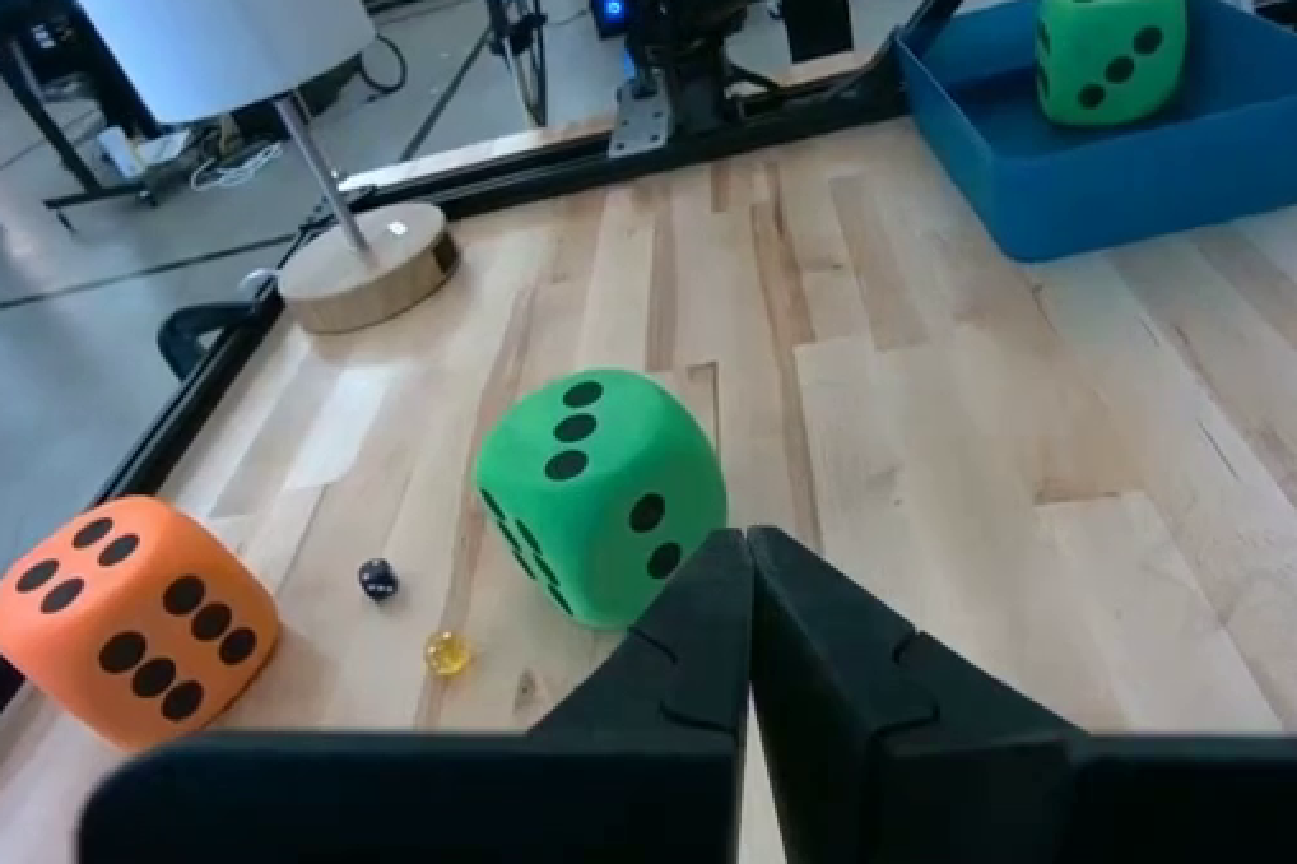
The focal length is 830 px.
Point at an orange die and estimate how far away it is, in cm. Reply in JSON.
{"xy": [131, 618], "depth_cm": 32.4}
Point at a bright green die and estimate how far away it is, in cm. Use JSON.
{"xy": [600, 472], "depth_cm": 30.4}
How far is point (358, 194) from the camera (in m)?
0.778
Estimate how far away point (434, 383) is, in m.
0.530
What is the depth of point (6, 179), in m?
4.696
